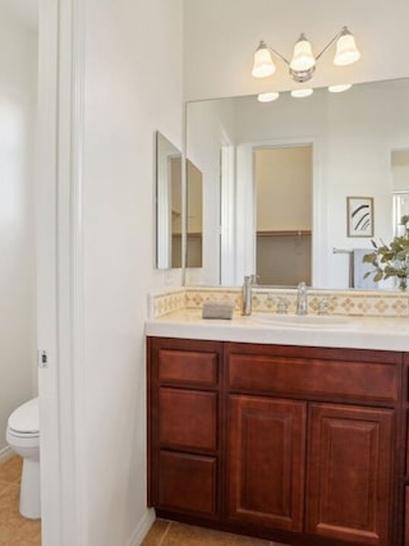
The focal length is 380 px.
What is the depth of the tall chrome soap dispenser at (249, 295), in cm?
210.4
